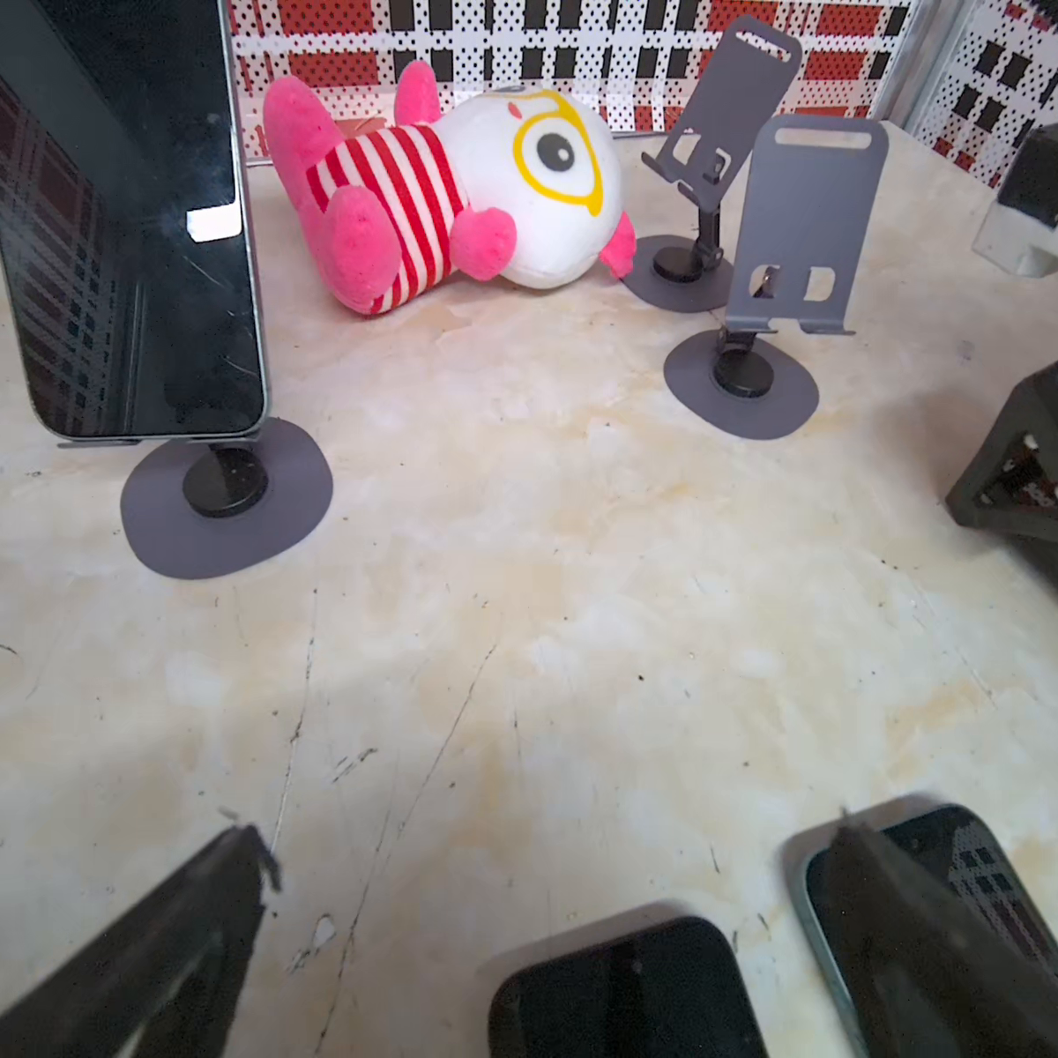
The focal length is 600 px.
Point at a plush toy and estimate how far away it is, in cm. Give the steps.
Position in the image: (482, 189)
Endpoints: (292, 201), (614, 153)
Apparent size = √((614 − 292)² + (201 − 153)²) = 326 px
True size ≈ 17.6 cm
Distance = focal length × true size ÷ apparent size = 600 × 17.6 ÷ 326 = 32.4 cm
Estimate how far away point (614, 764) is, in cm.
20.8
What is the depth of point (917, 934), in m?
0.07
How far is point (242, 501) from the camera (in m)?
0.25
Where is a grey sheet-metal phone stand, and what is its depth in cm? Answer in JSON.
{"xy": [682, 273], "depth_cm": 38.1}
